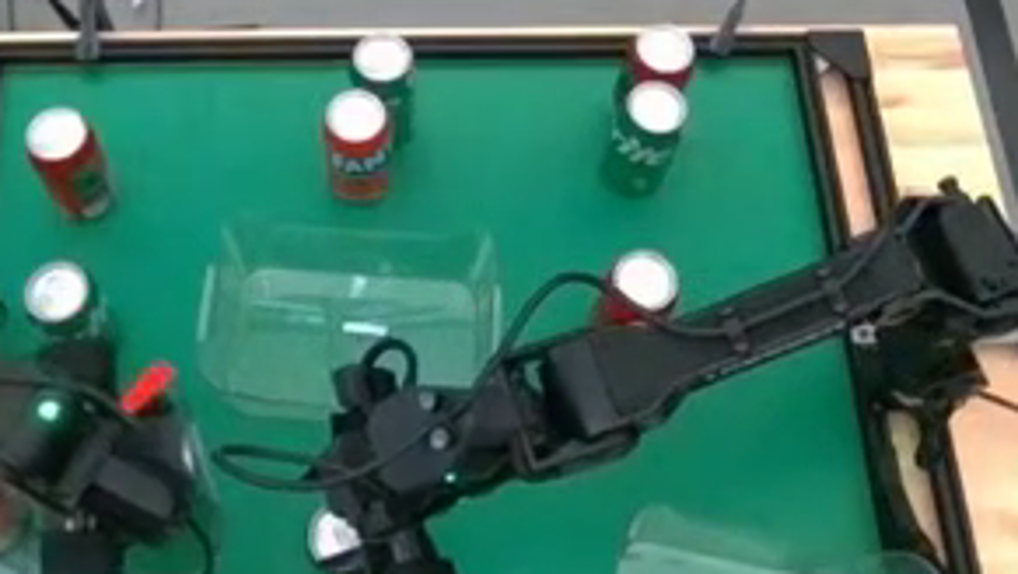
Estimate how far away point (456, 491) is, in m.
0.732
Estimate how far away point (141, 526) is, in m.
0.749
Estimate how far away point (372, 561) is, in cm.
75.1
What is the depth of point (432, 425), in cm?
65.2
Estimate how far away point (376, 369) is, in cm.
80.9
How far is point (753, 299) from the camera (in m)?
0.666
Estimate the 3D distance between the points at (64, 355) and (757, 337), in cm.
52.9
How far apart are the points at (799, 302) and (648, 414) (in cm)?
11.0
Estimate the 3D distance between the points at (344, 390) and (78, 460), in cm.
18.5
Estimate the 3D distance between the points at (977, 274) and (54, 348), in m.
0.662
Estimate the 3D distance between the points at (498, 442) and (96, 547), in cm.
35.4
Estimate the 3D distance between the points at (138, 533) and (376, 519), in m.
0.172
